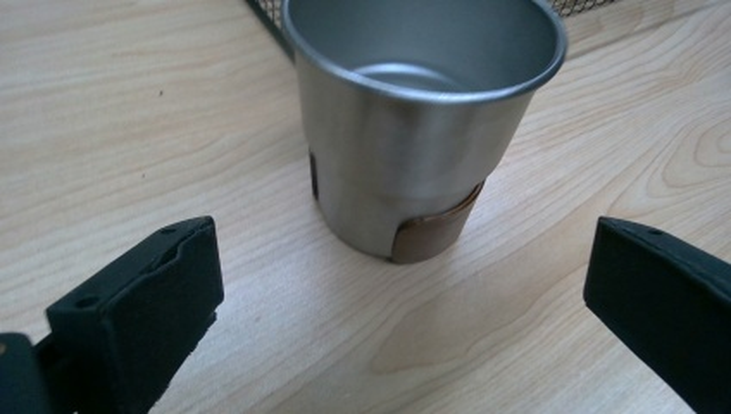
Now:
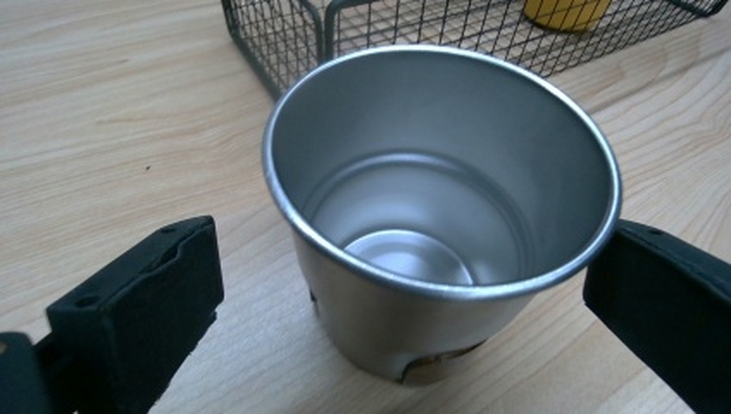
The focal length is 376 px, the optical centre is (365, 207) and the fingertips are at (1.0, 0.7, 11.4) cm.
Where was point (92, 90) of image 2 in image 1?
[104, 27]
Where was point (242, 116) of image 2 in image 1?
[247, 53]
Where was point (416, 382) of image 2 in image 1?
[405, 258]
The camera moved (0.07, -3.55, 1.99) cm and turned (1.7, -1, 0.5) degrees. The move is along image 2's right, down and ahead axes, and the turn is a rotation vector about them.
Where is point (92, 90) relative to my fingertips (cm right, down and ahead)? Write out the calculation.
In image 1: (104, 27)
Lens distortion: small
Corrected for the turn = (104, 27) rotated by (-1.7, 1, -0.5) degrees = (116, 45)
Disparity in y = 45 - 90 = -45 px
Pixels from centre = 45 - 207 = -162 px
Depth = (focal length · move down - pixels from centre · move ahead) / disparity = (376 · (-3.55) - (-162) · 1.99) / (-45) = (-1334.8 - (-322.38)) / (-45) = -1012.42 / (-45) = 22.5 cm
Right of the camera ≈ -16.6 cm
Down from the camera ≈ -7.1 cm
Offset = (right, down, depth) - fingertips = (-16.6, -7.1, 22.5) - (1.0, 0.7, 11.4) = (-17.6, -7.8, 11.1) cm
Between the fingers? no
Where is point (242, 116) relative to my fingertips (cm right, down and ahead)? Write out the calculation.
In image 1: (247, 53)
Lens distortion: small
Corrected for the turn = (247, 53) rotated by (-1.7, 1, -0.5) degrees = (254, 68)
Disparity in y = 68 - 116 = -48 px
Pixels from centre = 68 - 207 = -139 px
Depth = (focal length · move down - pixels from centre · move ahead) / disparity = (376 · (-3.55) - (-139) · 1.99) / (-48) = (-1334.8 - (-276.61)) / (-48) = -1058.19 / (-48) = 22.0 cm
Right of the camera = (x - centre x) · depth / focal length = (242 - 365) · 22.0 / 376 = -7.2 cm
Down from the camera = (y - centre y) · depth / focal length = (116 - 207) · 22.0 / 376 = -5.3 cm
Offset = (right, down, depth) - fingertips = (-7.2, -5.3, 22.0) - (1.0, 0.7, 11.4) = (-8.2, -6.0, 10.6) cm
Between the fingers? no
